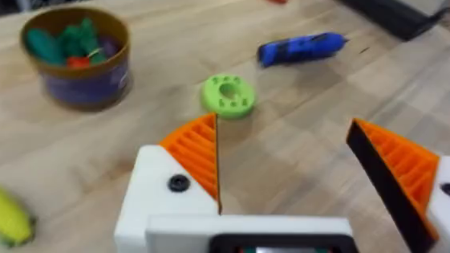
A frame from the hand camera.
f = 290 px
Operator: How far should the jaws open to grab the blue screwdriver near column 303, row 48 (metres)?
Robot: About 0.047 m
